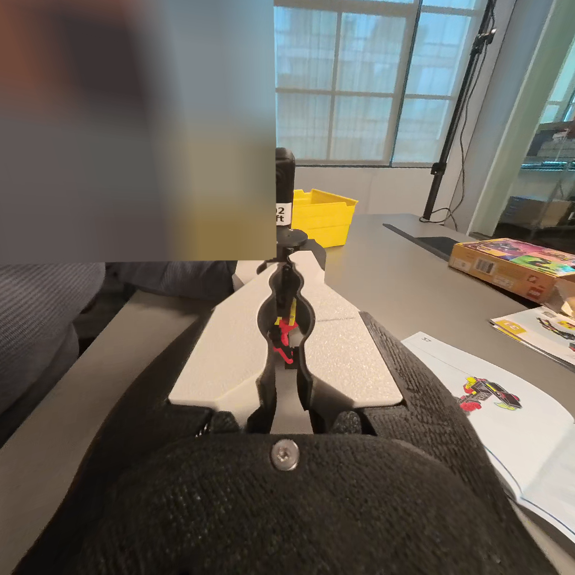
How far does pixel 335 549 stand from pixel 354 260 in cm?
48.7

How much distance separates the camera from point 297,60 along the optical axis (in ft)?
7.88

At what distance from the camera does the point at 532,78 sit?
2344 mm

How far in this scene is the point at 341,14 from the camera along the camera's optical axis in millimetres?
2286

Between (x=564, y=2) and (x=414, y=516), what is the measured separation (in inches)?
159.46

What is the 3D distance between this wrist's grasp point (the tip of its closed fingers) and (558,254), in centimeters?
51.8

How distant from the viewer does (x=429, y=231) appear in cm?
68.1

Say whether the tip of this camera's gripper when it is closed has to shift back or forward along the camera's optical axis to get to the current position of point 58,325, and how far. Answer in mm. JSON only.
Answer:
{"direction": "forward", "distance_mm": 70}

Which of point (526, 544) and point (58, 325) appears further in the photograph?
point (58, 325)

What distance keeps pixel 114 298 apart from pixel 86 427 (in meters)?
0.23

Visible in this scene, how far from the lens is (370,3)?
2.28 metres

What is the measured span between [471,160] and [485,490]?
388.2 cm

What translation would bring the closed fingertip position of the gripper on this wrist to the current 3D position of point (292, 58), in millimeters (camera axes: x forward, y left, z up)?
(2236, -52, 2257)

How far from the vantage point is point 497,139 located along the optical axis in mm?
2576

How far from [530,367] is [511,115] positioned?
3.44 meters

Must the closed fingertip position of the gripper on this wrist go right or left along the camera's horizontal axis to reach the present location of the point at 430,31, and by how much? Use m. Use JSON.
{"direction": "right", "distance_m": 1.445}

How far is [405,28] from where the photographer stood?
2396 mm

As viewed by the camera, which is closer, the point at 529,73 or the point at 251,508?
the point at 251,508

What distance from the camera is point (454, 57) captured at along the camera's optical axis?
2560 mm

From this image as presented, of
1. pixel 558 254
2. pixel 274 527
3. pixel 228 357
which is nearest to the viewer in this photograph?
pixel 274 527

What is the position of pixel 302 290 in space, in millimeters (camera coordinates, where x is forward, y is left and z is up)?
(109, -7, -1)

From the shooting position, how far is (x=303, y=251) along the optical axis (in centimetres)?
23.9

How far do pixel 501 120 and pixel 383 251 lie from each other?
10.752ft

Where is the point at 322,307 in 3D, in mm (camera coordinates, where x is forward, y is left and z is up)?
(98, -14, -8)

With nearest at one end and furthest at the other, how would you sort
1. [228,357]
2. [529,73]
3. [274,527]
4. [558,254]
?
1. [274,527]
2. [228,357]
3. [558,254]
4. [529,73]

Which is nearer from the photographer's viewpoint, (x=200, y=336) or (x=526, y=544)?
(x=526, y=544)

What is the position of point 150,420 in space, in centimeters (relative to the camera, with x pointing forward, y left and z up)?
(6.0, 3.4, -3.3)
